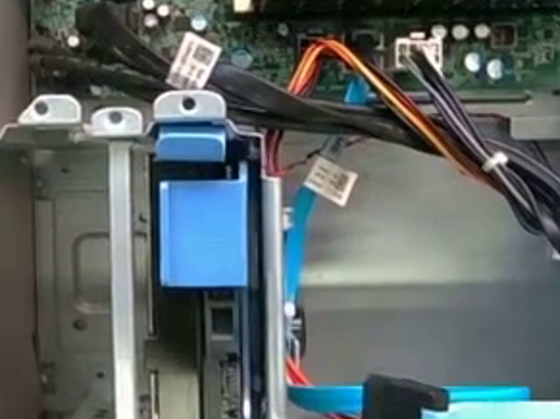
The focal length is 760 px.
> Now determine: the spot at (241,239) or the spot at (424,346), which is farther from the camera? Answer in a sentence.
Of the spot at (241,239) and the spot at (424,346), the one with the larger depth is the spot at (424,346).
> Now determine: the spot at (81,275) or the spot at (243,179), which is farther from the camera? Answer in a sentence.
Of the spot at (81,275) and the spot at (243,179), the one with the larger depth is the spot at (81,275).
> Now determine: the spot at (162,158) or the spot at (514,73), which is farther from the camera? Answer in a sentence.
Of the spot at (162,158) and the spot at (514,73), the one with the larger depth is the spot at (514,73).
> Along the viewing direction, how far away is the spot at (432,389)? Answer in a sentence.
The estimated depth of the spot at (432,389) from the camera is 13.7 cm.
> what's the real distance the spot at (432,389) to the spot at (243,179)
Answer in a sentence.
Between the spot at (432,389) and the spot at (243,179), the distance is 7.4 cm.
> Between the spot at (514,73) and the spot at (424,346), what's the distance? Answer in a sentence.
The distance of the spot at (514,73) from the spot at (424,346) is about 12.8 cm.
